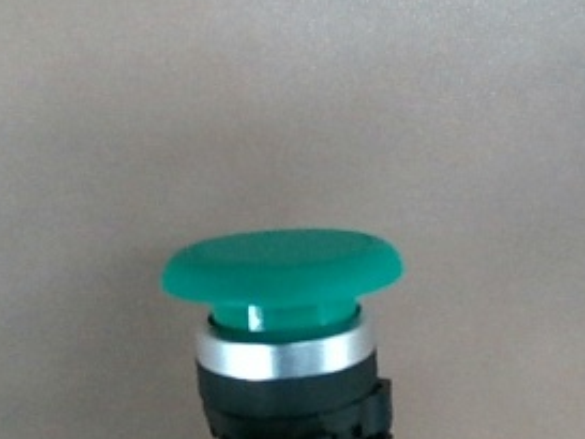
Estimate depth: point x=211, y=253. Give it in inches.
5.8
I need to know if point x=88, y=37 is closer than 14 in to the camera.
yes
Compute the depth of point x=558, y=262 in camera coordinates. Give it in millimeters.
257
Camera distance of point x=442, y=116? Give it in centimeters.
25.0
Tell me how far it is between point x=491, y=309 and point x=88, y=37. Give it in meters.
0.149
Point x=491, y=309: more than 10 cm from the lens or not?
yes
